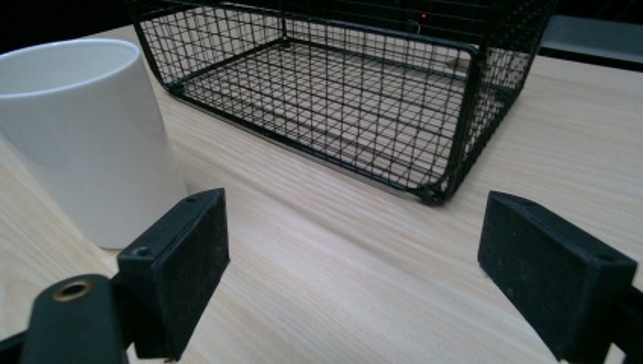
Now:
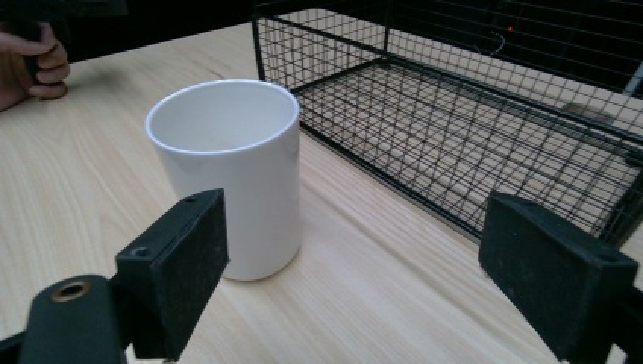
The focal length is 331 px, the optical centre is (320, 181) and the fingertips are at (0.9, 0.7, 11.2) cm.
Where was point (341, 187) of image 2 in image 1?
[236, 153]
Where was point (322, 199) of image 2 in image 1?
[215, 166]
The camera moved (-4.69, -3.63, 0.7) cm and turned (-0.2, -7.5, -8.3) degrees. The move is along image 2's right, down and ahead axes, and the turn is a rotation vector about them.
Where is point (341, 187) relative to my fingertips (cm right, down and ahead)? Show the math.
In image 1: (236, 153)
Lens distortion: small
Corrected for the turn = (236, 153) rotated by (0.2, 7.5, 8.3) degrees = (286, 144)
Shift in x = 286 − 341 = -55 px
Pixels from centre = 286 − 320 = -34 px
Depth = (focal length × move right − pixels from centre × move ahead) ÷ shift = (331 × (-4.69) − (-34) × 0.7) ÷ (-55) = (-1552.39 − (-23.8)) ÷ (-55) = -1528.59 ÷ (-55) = 27.8 cm
Right of the camera = (x − centre x) × depth ÷ focal length = (341 − 320) × 27.8 ÷ 331 = 1.8 cm
Down from the camera = (y − centre y) × depth ÷ focal length = (187 − 181) × 27.8 ÷ 331 = 0.5 cm
From the fingertips = (right, down, depth) − fingertips = (1.8, 0.5, 27.8) − (0.9, 0.7, 11.2) = (0.9, -0.2, 16.6) cm
Between the fingers? no
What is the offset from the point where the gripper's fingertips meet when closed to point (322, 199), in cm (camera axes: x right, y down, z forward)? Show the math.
In image 1: (215, 166)
Lens distortion: small
Corrected for the turn = (215, 166) rotated by (0.2, 7.5, 8.3) degrees = (264, 154)
Shift in x = 264 − 322 = -58 px
Pixels from centre = 264 − 320 = -56 px
Depth = (focal length × move right − pixels from centre × move ahead) ÷ shift = (331 × (-4.69) − (-56) × 0.7) ÷ (-58) = (-1552.39 − (-39.2)) ÷ (-58) = -1513.19 ÷ (-58) = 26.1 cm
Right of the camera = (x − centre x) × depth ÷ focal length = (322 − 320) × 26.1 ÷ 331 = 0.2 cm
Down from the camera = (y − centre y) × depth ÷ focal length = (199 − 181) × 26.1 ÷ 331 = 1.4 cm
From the fingertips = (right, down, depth) − fingertips = (0.2, 1.4, 26.1) − (0.9, 0.7, 11.2) = (-0.7, 0.7, 14.9) cm
Between the fingers? no
